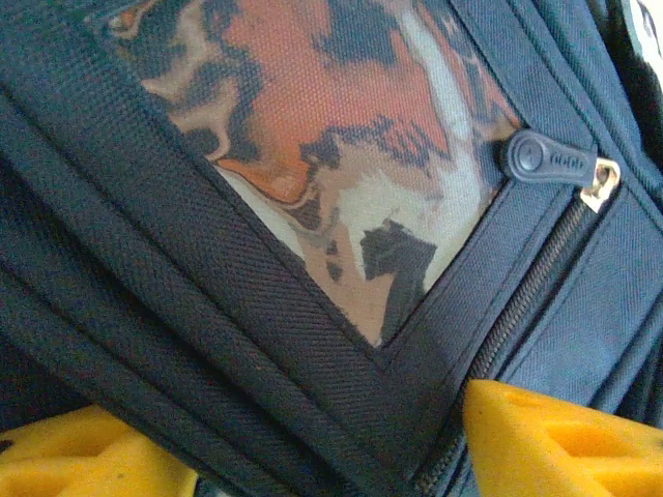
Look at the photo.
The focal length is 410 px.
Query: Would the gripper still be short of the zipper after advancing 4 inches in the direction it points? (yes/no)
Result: no
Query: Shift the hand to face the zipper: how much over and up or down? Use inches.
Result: 2 inches right and 2 inches up
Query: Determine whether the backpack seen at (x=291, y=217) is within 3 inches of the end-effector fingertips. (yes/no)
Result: yes
